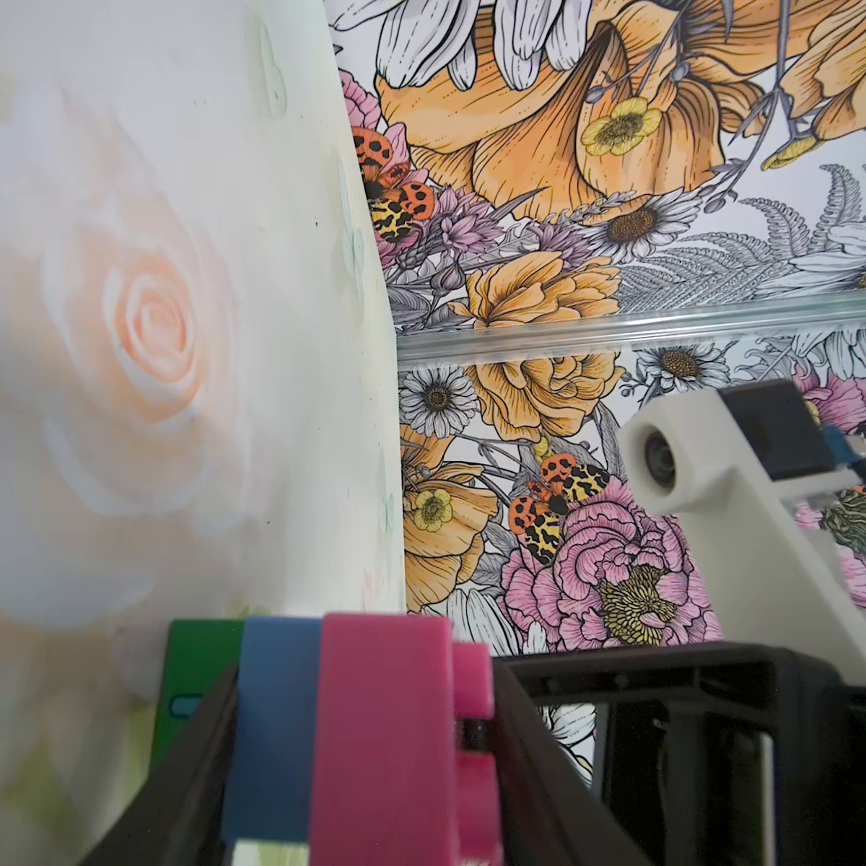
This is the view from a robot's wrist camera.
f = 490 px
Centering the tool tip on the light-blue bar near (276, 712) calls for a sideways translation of 1.4 cm left.
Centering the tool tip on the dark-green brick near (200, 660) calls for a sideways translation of 3.5 cm left.
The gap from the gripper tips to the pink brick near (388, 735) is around 3.4 cm.
